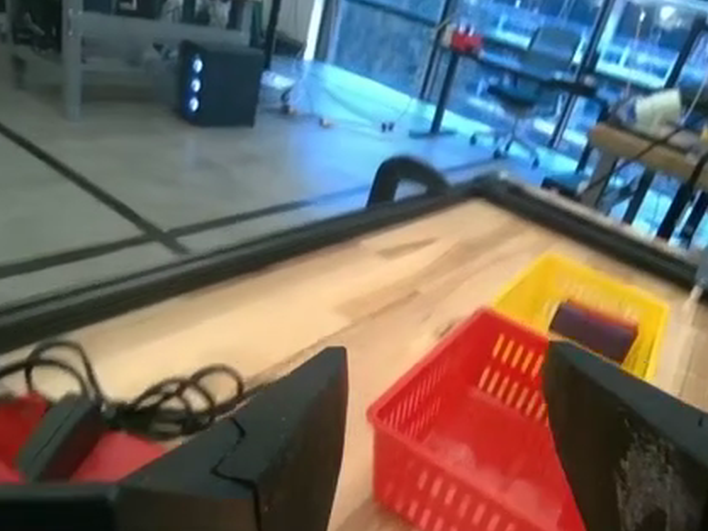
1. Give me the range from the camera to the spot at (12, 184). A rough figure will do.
about 252cm
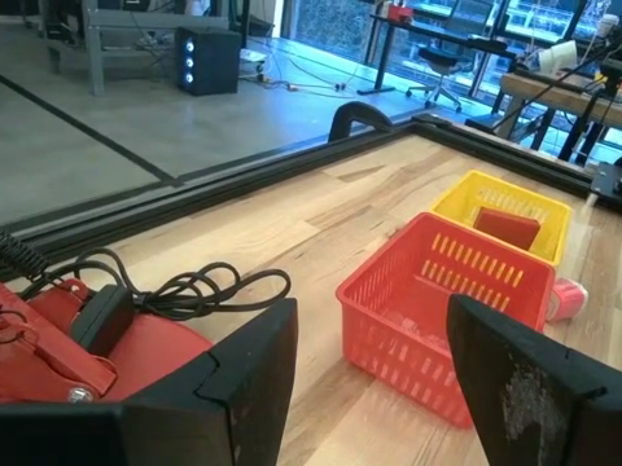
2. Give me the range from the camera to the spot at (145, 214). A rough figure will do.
about 37cm
